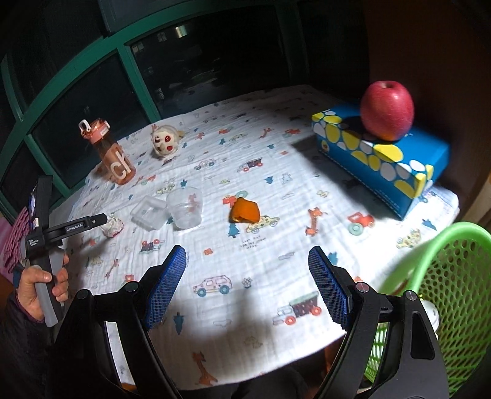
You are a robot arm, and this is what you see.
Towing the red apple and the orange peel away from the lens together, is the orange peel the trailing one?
no

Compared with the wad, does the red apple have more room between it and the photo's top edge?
no

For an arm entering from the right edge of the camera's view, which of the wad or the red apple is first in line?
the red apple

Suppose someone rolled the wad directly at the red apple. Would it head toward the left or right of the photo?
right

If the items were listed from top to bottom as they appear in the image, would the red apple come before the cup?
yes

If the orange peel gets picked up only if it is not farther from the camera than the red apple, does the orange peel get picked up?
no

